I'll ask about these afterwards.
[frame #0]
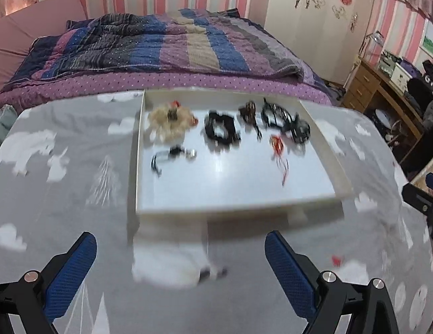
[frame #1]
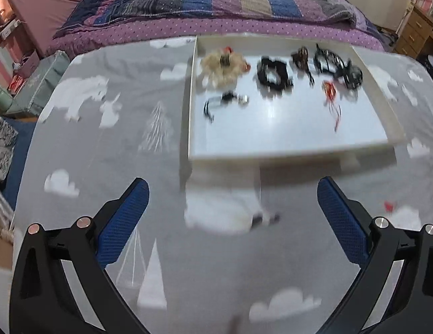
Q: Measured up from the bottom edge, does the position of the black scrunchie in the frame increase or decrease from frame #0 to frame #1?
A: increase
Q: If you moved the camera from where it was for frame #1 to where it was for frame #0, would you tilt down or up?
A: up
